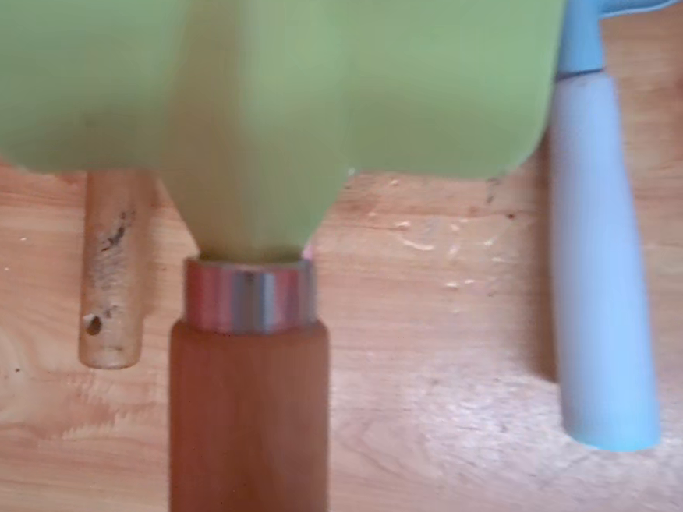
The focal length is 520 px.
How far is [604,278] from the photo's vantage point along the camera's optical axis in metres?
0.17

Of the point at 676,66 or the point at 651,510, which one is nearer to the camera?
the point at 676,66

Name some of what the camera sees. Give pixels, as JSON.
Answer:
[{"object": "pale green shovel", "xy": [257, 5]}, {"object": "metal collar", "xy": [248, 295]}]

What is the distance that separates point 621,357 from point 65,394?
0.659 feet

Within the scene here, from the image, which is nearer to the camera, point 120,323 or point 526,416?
point 120,323

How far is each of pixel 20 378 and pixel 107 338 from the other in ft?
0.24

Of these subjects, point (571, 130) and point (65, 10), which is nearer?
point (65, 10)

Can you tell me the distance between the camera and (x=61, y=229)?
19.0cm

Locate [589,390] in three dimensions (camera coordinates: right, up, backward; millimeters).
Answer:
(70, -37, -172)

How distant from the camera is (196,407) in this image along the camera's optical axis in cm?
6.3

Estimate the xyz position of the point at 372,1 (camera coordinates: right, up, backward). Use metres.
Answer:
(0.003, 0.030, -0.069)

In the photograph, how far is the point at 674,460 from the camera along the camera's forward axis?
0.20 metres

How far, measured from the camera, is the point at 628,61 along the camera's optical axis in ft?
0.58

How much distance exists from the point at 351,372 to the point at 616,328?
0.08 m

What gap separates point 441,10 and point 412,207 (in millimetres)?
118

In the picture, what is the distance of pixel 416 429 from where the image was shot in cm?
20.4

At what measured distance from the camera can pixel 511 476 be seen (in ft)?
0.68

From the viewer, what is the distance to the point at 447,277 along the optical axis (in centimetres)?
19.2
